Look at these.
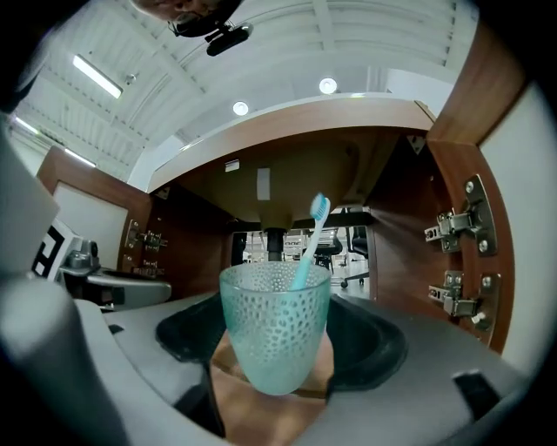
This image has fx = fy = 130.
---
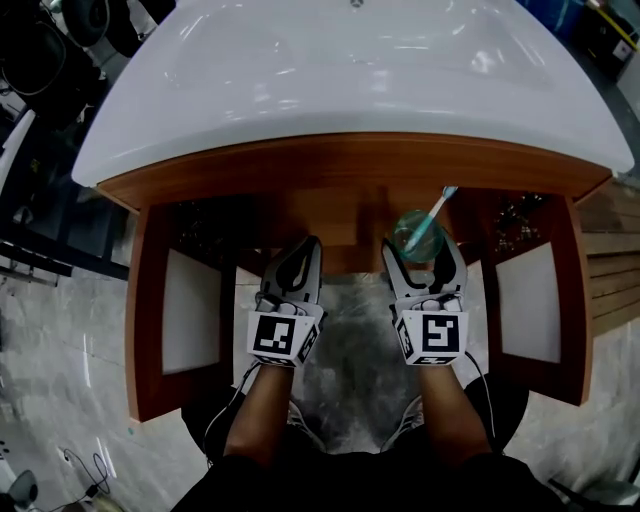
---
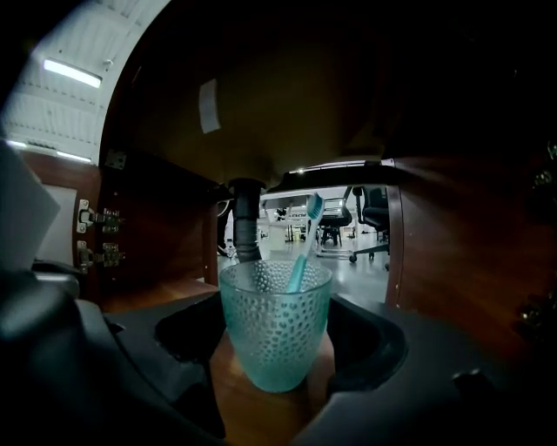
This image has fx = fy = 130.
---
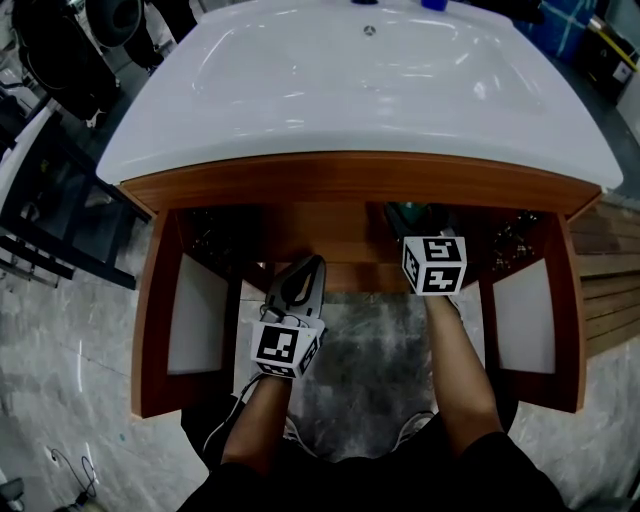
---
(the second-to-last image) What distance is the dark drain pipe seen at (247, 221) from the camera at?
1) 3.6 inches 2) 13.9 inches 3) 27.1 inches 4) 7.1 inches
4) 7.1 inches
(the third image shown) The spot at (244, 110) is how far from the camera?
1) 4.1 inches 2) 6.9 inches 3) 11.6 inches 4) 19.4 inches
1) 4.1 inches
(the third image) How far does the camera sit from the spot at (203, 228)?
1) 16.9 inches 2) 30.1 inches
1) 16.9 inches
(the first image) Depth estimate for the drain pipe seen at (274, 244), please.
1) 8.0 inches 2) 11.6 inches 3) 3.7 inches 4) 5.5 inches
2) 11.6 inches
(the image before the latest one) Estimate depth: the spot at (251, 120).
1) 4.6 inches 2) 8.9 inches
1) 4.6 inches
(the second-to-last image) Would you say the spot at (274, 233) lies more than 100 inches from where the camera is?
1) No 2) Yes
1) No
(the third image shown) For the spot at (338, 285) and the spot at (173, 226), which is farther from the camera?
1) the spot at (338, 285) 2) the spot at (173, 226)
1) the spot at (338, 285)
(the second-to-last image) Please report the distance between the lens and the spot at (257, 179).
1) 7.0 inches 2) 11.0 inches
1) 7.0 inches
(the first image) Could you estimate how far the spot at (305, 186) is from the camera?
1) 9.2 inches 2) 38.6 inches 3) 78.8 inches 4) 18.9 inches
1) 9.2 inches
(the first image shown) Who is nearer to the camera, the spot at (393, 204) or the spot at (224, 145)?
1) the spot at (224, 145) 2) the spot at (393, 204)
1) the spot at (224, 145)
